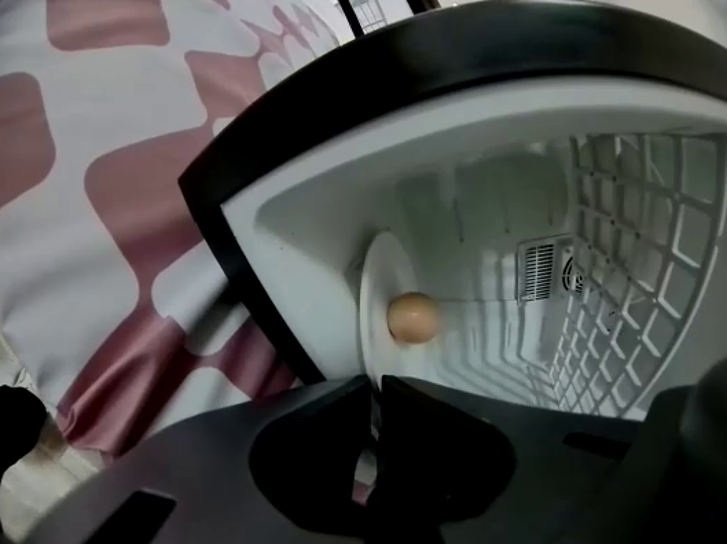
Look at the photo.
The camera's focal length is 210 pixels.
Q: Does the brown egg measure wider than 6 cm across?
A) Yes B) No
A: B)
Q: If I'm looking through this camera, how far away is the slotted vent near (x=536, y=279)?
A) 25.2 cm B) 15.4 cm
A: A)
